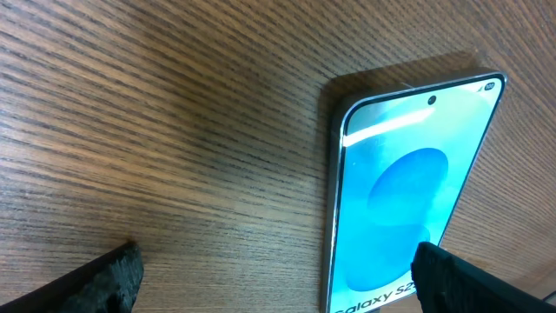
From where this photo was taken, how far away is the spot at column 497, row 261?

23.3 cm

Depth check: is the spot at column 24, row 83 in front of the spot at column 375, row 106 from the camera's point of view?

yes

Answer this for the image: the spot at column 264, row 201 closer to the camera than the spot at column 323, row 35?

no

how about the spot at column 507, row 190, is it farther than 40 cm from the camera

no

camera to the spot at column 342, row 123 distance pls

9.1 cm

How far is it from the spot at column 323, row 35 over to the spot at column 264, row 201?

6.0 cm

